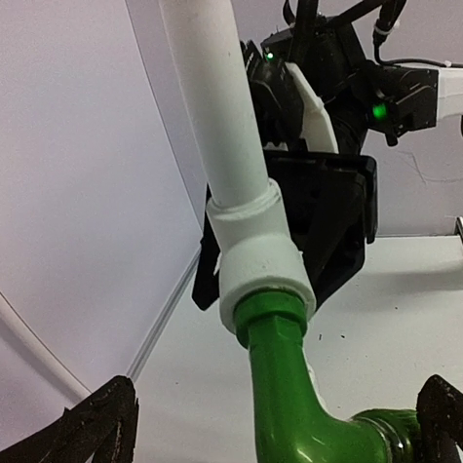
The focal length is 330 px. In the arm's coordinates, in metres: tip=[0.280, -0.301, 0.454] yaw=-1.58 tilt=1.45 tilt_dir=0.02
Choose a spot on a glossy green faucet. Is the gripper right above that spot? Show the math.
Glossy green faucet: pixel (298, 434)
Where the gripper would land: (281, 395)
Gap right in the image ≈ 0.005 m
Gap up in the image ≈ -0.015 m
Image right, in the arm's axes = (cos(yaw), sin(yaw)) = (cos(-1.58), sin(-1.58)) = (-0.009, -1.000)
Image up, in the arm's axes = (-sin(yaw), cos(yaw)) = (1.000, -0.009)
Move = gap right × image right + gap up × image up = 0.005 × (-0.009, -1.000) + (-0.015) × (1.000, -0.009) = (-0.015, -0.005) m
New position = tip + move = (0.280, -0.301) + (-0.015, -0.005) = (0.265, -0.306) m
Length of the move = √((-0.015)² + (-0.005)²) = 0.016 m
Lined up (within 0.02 m)? 0.016 < 0.02, so yes
